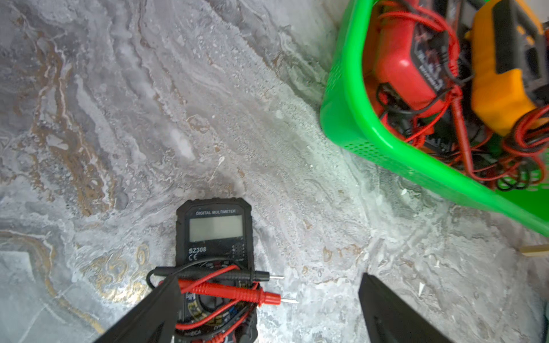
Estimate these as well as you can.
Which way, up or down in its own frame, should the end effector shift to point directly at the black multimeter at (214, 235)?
down

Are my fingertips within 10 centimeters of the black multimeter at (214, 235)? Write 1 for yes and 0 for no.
1

